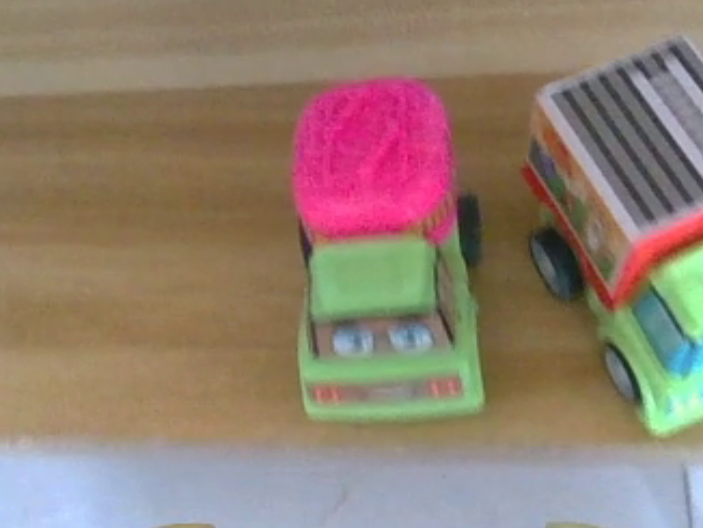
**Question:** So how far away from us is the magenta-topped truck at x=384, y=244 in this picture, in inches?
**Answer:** 5.0 inches

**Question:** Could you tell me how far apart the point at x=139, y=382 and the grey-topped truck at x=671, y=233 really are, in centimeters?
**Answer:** 9.5 centimeters

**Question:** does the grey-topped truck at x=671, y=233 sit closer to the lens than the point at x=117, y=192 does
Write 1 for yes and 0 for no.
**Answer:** 1

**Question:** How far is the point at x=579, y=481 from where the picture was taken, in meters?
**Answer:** 0.293 meters

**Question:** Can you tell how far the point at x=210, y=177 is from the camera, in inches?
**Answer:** 6.9 inches

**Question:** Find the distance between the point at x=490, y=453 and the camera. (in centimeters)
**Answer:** 14.4 centimeters

